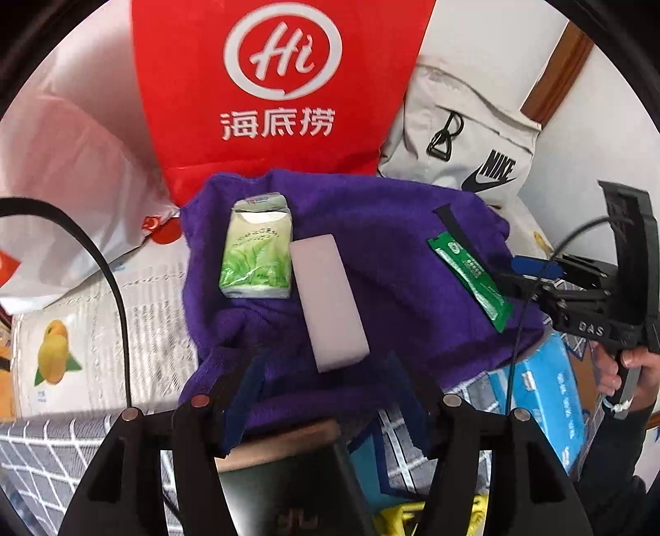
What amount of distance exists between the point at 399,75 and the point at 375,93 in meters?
0.03

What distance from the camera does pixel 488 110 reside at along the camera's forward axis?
0.710ft

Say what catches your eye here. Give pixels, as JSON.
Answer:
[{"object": "black cable", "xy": [112, 280]}]

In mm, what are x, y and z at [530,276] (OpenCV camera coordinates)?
(208, -10, 196)

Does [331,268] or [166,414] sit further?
[331,268]

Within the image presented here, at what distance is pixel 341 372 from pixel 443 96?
301 mm

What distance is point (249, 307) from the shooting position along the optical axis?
0.19 m

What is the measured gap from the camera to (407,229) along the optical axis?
261mm

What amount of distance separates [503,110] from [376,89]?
0.23 metres

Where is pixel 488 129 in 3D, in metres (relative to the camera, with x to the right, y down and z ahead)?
(0.210, -0.203, 0.229)

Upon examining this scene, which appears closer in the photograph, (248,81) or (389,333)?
(248,81)

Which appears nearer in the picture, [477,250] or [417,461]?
[417,461]

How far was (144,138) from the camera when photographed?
160 mm

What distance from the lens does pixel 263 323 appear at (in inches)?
7.13

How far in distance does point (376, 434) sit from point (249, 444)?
10.4cm

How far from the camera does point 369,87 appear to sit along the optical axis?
0.16 metres

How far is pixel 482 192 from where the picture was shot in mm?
297

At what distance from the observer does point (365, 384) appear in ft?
0.51
